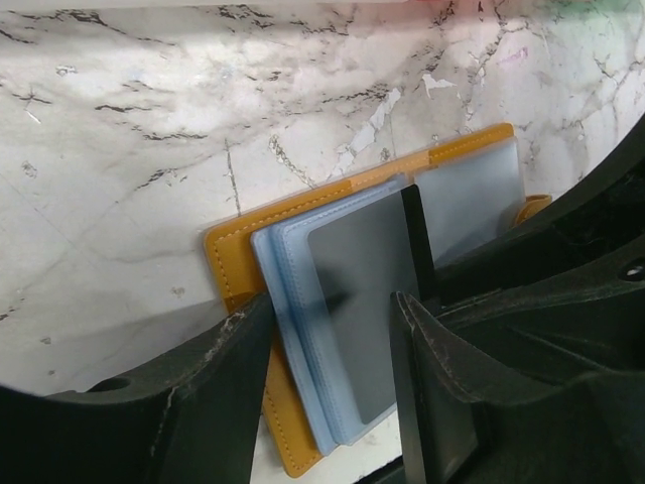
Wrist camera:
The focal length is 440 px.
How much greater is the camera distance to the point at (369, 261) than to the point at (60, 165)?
5.0 cm
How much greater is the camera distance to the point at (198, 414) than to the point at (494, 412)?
2.9 cm
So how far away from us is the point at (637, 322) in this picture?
13.7 cm
